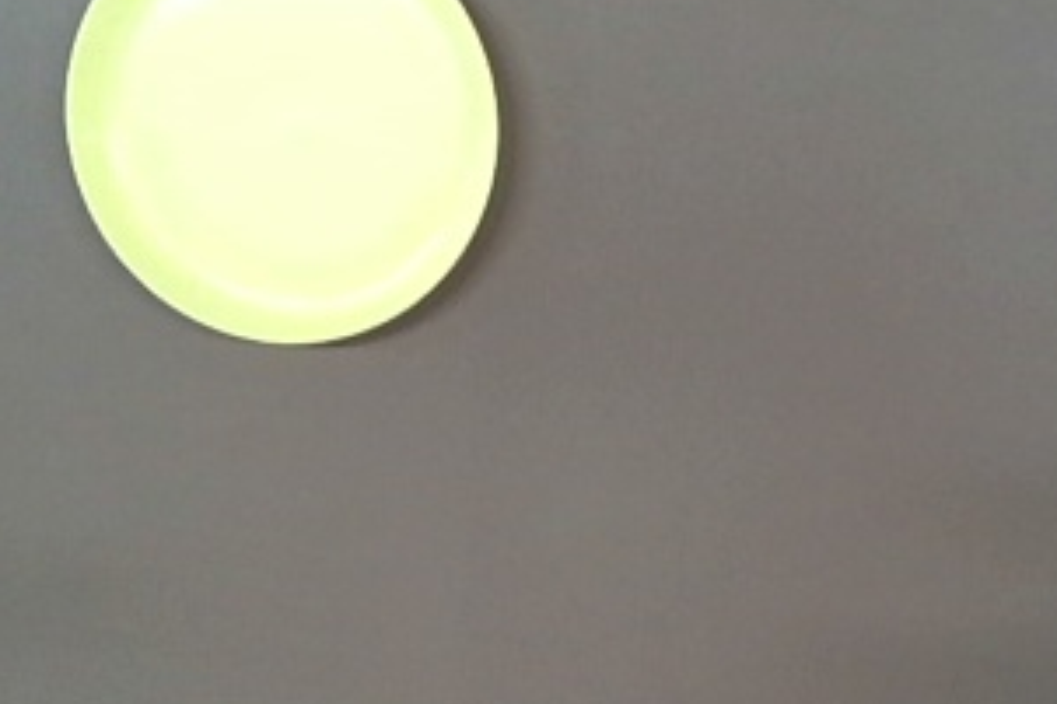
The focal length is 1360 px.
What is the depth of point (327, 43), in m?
0.574
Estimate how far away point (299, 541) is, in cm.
63.2
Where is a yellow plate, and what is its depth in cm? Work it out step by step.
Position in the image: (281, 96)
Opposite edges: (68, 119), (495, 119)
Span in pixels = 495 - 68 = 427 px
True span ≈ 18.2 cm
Depth = focal length · true span / span in pixels = 1360 · 18.2 / 427 = 58.0 cm
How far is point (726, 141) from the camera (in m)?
0.582
